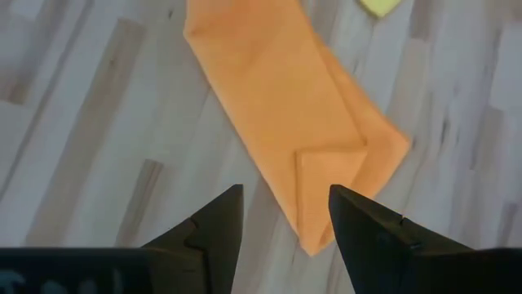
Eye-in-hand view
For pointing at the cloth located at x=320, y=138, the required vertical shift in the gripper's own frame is down.
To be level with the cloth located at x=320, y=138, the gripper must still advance 21.0 centimeters.
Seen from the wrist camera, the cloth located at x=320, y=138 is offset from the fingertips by 5.9 centimeters right.
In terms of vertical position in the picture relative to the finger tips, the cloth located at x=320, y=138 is further up.
